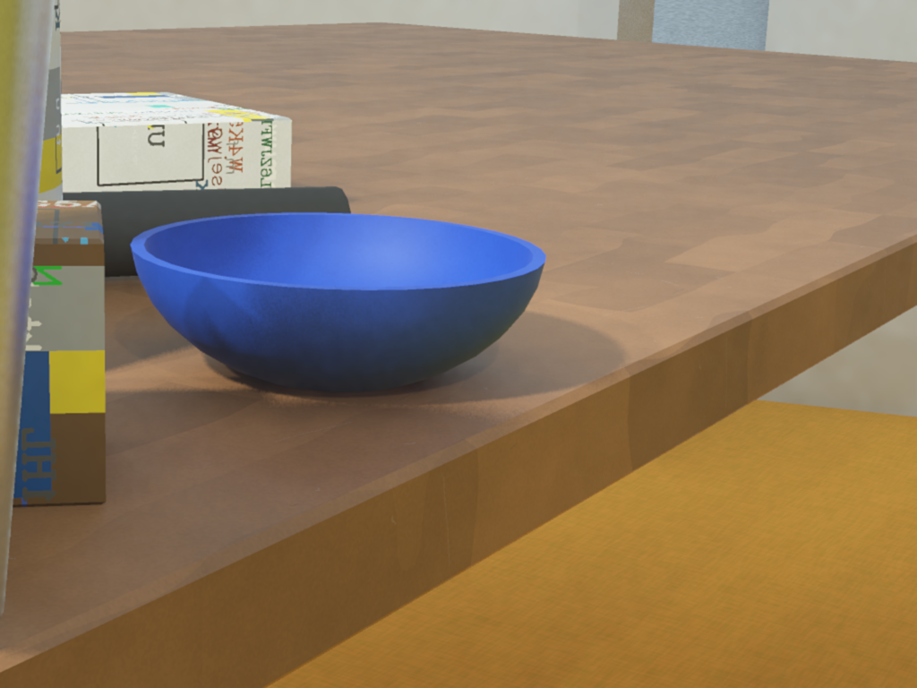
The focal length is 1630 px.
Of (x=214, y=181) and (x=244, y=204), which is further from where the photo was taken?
(x=214, y=181)

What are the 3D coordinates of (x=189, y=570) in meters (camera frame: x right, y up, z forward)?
(-0.044, -0.037, 0.266)

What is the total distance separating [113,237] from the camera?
1.528ft

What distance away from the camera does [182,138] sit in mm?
561

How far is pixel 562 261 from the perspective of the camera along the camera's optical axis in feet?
1.770

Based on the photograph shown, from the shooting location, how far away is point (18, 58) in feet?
0.699

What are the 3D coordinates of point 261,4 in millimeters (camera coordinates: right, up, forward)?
(-358, 616, 2962)

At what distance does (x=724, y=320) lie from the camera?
18.22 inches

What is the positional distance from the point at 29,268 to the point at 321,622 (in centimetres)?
10.0

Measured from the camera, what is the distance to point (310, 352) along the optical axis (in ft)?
1.143

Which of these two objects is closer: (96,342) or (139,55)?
(96,342)

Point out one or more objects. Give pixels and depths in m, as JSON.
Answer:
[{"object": "bowl", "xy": [337, 319], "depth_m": 0.341}]

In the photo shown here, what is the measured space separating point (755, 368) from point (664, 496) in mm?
1896

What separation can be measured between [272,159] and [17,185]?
1.208 ft

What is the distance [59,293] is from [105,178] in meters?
0.275

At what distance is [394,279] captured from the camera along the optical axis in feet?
1.394

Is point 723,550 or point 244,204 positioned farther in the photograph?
point 723,550

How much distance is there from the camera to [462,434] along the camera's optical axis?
1.127 feet
